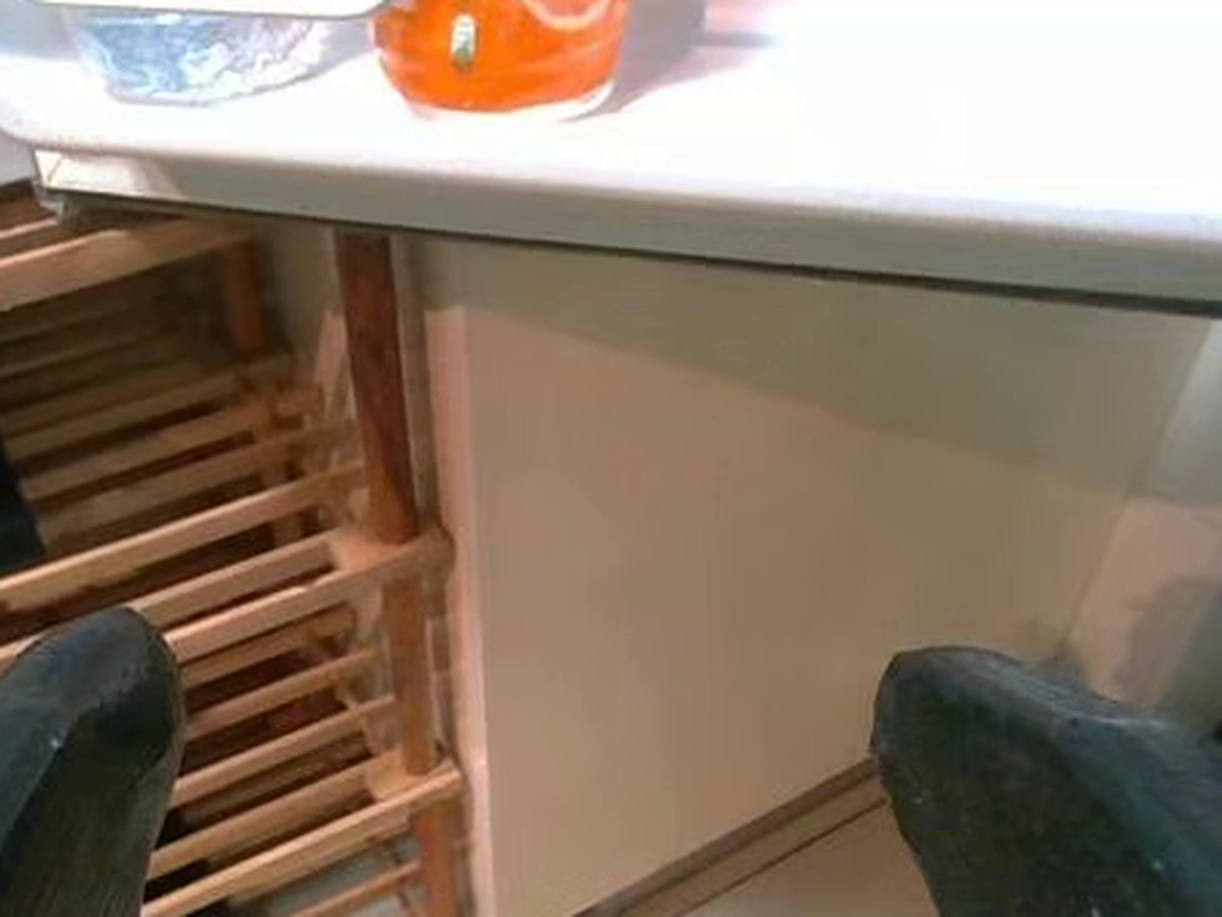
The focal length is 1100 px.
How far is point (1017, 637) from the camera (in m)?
0.883
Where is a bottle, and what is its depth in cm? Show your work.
Pixel: (509, 17)
Endpoints: (377, 18), (625, 18)
Size in pixels = 625 − 377 = 248 px
Physical size ≈ 5.0 cm
Distance from the camera = focal length × physical size ÷ size in pixels = 1100 × 5.0 ÷ 248 = 22.2 cm
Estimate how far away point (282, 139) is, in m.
0.238
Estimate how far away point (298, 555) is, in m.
0.547
